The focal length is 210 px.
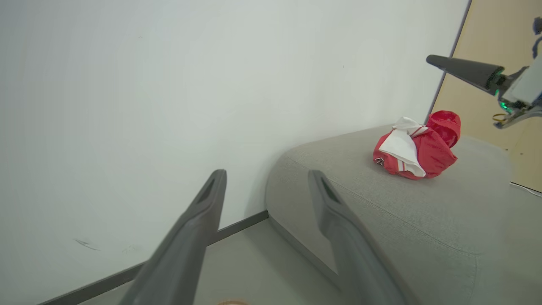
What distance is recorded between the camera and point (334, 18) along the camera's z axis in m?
0.65

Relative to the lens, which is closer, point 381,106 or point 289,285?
point 289,285

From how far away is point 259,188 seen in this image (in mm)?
746

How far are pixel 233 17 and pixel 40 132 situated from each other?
1.422 feet

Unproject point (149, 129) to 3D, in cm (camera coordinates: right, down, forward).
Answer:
(-26.5, -3.7, 44.8)

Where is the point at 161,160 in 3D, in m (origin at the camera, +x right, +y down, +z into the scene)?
(-0.260, 0.034, 0.490)

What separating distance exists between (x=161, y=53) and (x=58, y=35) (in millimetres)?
157

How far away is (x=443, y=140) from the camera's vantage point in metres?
0.47

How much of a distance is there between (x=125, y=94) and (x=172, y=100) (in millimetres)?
88

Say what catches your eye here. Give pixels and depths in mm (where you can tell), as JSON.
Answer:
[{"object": "tan panel", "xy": [499, 46]}, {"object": "bunched red-and-white garment", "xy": [417, 148], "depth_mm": 484}, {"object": "grey seat", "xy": [423, 220], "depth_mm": 388}]

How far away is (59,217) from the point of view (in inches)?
15.67

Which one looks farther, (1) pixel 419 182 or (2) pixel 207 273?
(2) pixel 207 273

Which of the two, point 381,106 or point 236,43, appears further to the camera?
point 381,106

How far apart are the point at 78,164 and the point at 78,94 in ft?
0.45

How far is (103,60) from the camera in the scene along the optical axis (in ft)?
1.17

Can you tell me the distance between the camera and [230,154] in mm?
609

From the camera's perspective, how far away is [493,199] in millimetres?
467

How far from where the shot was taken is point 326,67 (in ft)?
2.34
